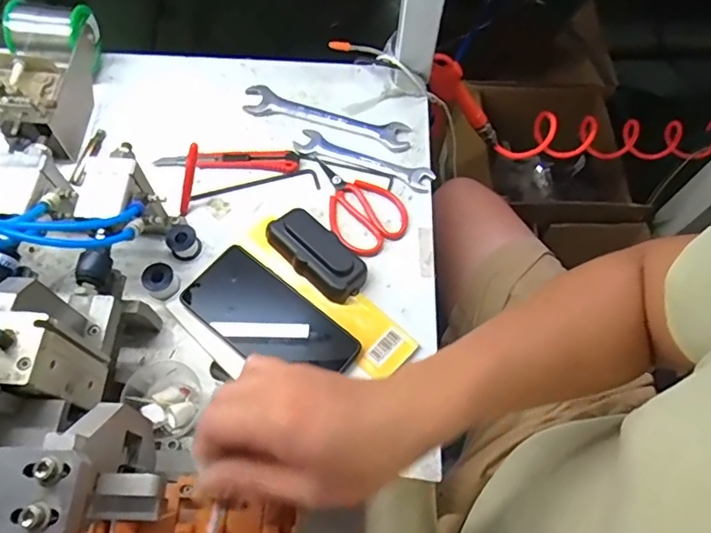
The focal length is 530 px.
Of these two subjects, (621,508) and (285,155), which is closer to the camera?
(621,508)

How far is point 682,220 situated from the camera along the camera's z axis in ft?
3.327

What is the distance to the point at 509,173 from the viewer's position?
1114 mm

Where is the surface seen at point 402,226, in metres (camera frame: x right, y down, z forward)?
(0.049, -0.041, 0.550)

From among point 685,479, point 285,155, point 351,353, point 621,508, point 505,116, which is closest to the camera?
point 685,479

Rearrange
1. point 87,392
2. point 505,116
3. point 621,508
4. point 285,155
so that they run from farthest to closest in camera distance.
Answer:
point 505,116
point 285,155
point 87,392
point 621,508

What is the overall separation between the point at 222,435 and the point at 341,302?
0.251 meters

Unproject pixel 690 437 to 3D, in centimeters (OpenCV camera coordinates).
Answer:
(15.4, 7.8, 24.2)

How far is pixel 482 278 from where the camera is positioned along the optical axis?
0.653m

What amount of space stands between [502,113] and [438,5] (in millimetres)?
599

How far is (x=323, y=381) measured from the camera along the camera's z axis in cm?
30.8

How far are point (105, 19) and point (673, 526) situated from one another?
1951 millimetres

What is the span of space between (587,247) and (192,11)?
1.263 meters

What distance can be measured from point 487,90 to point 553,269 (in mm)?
538

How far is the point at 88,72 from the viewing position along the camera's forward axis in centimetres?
59.4

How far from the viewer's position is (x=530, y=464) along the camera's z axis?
38.1 cm

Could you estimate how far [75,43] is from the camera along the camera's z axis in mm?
565

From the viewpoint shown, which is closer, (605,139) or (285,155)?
(285,155)

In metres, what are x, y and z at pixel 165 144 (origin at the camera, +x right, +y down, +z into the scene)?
(-0.212, -0.137, 0.591)

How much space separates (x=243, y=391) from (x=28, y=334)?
0.128 m

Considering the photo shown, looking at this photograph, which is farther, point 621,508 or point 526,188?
point 526,188

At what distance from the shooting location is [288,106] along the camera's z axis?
0.612 metres

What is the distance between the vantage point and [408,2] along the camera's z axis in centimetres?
53.6
